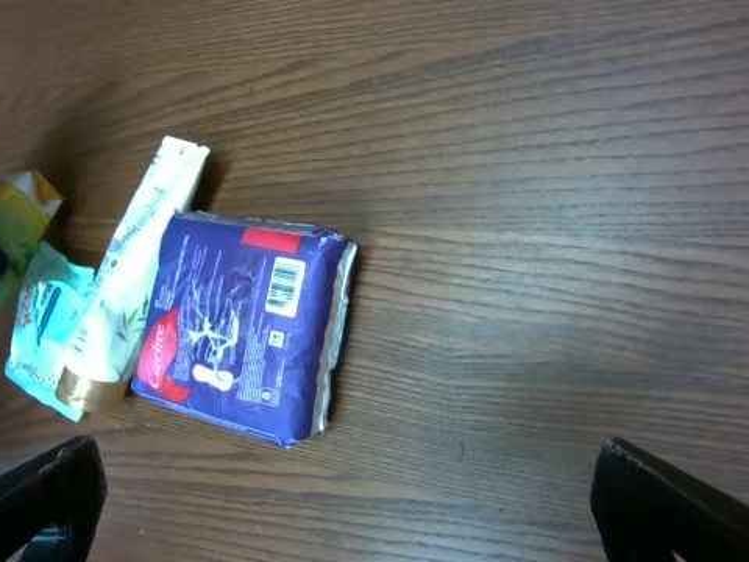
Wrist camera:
Input: A curtain drawn across the picture starting from the left side would cover which first, the green packet at (14,202) or the purple pack?
Output: the green packet
Input: The teal packet at (56,280) is not as close as the purple pack to which side edge of the photo, left or right?
Output: right
